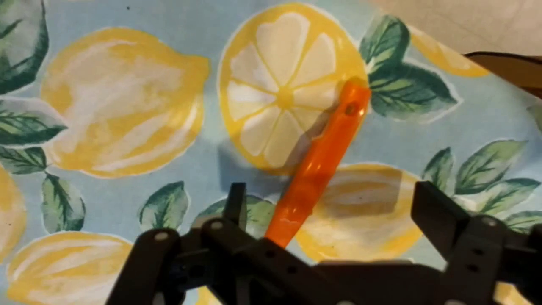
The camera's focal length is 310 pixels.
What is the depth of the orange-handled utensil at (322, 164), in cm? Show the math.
Actual size: about 1.8 cm
Edges: (305, 155), (335, 171)
Apparent size = sqrt((335 - 305)^2 + (171 - 155)^2) = 34 px
Depth = focal length * actual size / apparent size = 310 * 1.8 / 34 = 16.4 cm
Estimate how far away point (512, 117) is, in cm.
16.3
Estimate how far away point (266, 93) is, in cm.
15.2
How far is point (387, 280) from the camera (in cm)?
8.9
